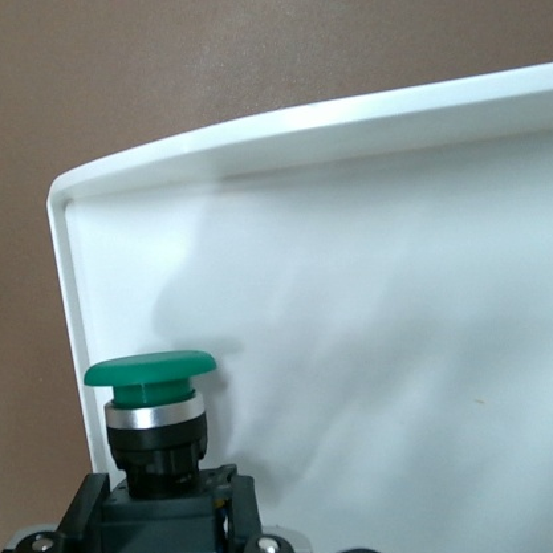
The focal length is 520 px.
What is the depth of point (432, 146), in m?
0.16
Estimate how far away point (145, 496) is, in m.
0.14
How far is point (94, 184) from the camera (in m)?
0.17
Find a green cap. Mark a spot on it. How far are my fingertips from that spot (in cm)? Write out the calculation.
Where the fingertips would meet: pixel (171, 507), depth ≈ 16.4 cm
Green cap: pixel (143, 381), depth ≈ 13.8 cm
Ahead = object depth - fingertip depth = 13.8 - 16.4 = -2.6 cm
Right of the fingertips ≈ -0.6 cm
Down from the fingertips ≈ -4.3 cm
Straight-line distance = sqrt(ahead^2 + right^2 + down^2) = sqrt((-2.6)^2 + (-0.6)^2 + (-4.3)^2) = 5.1 cm
